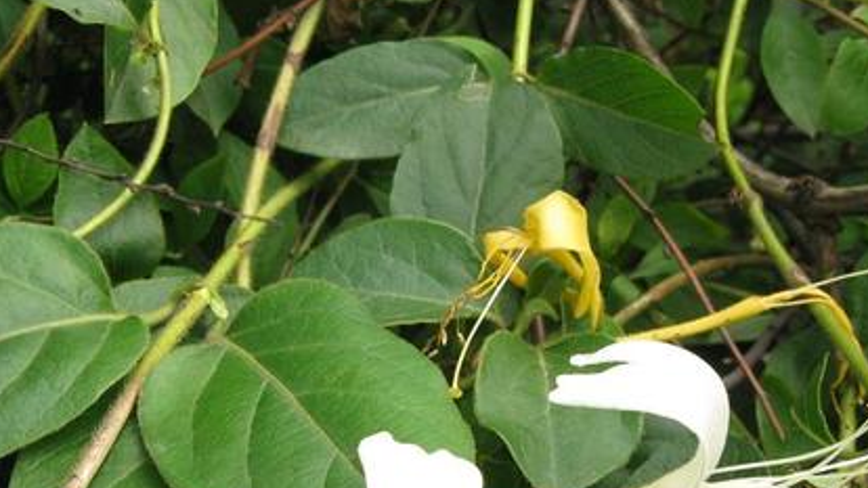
Depth to the green leaf at column 294, row 419, please. (in millimeters)
Answer: about 219 millimetres
How far from the thin twig at column 703, row 298 is the green leaf at column 294, row 419, in millimeters?
Answer: about 69 millimetres
Has the brown vine stem at column 275, row 122 got more than 100 millimetres of space between it and the camera?
Answer: yes
Q: distance between the spot at pixel column 133, row 244 and the brown vine stem at column 275, row 122, in millimeters?
Answer: about 24 millimetres
How far away does the thin twig at column 703, row 298 sit from the point where this was shot, in millimeters?
Answer: about 268 millimetres
